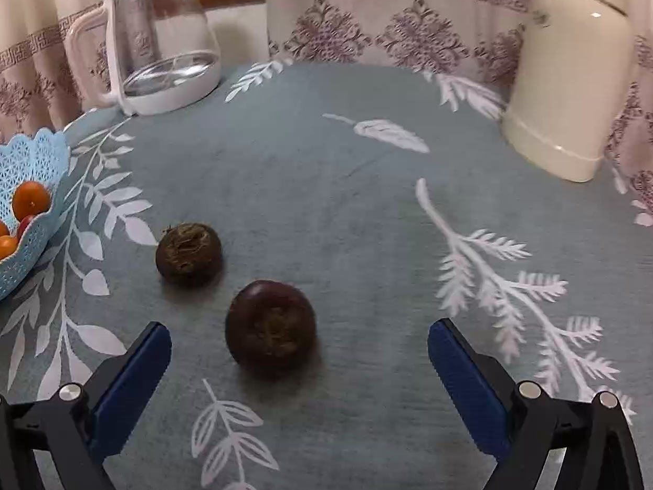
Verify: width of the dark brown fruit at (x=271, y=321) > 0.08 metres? No
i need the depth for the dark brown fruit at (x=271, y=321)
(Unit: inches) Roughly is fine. That's 5 inches.
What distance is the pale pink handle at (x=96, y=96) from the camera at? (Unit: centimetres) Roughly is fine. 33 centimetres.
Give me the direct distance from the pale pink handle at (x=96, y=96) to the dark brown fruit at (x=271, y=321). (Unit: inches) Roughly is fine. approx 15 inches
